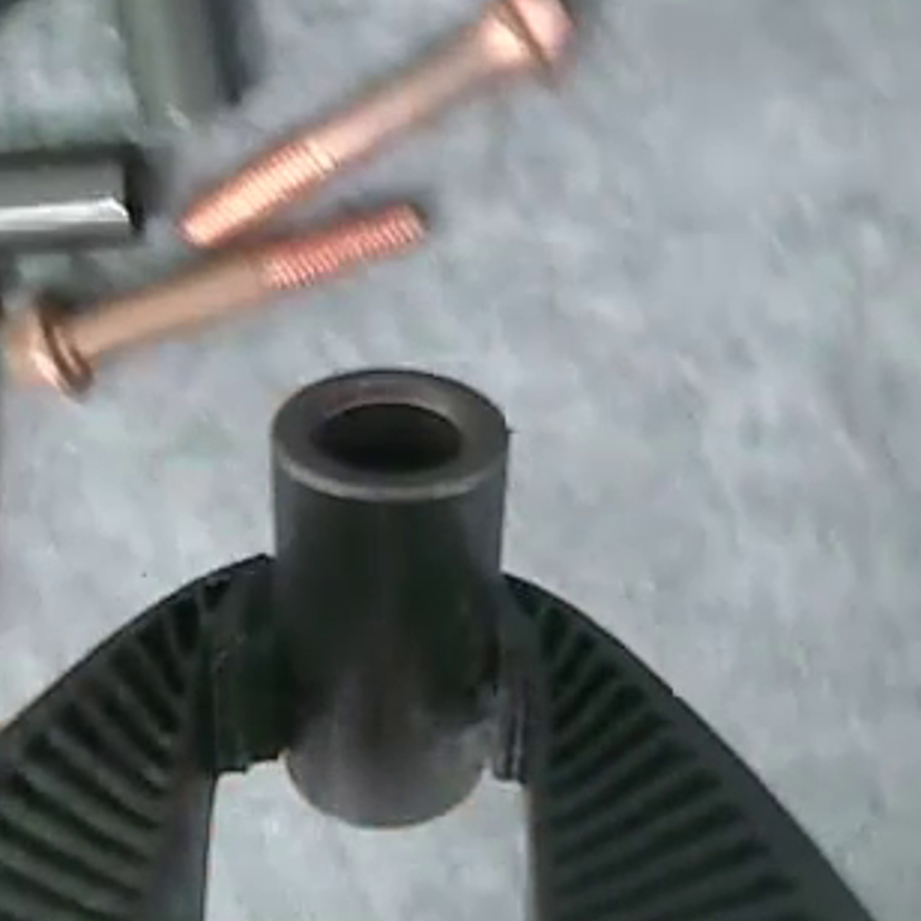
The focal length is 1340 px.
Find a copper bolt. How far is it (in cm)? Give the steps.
Pixel: (524, 34)
Endpoints: (194, 200), (565, 5)
Size in the image = sqrt((565 - 194)^2 + (200 - 5)^2) = 419 px
Real size: about 7.1 cm
Depth = focal length * real size / size in the image = 1340 * 7.1 / 419 = 22.7 cm
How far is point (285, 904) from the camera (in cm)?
27.6
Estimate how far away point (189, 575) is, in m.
0.258
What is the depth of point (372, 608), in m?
0.110
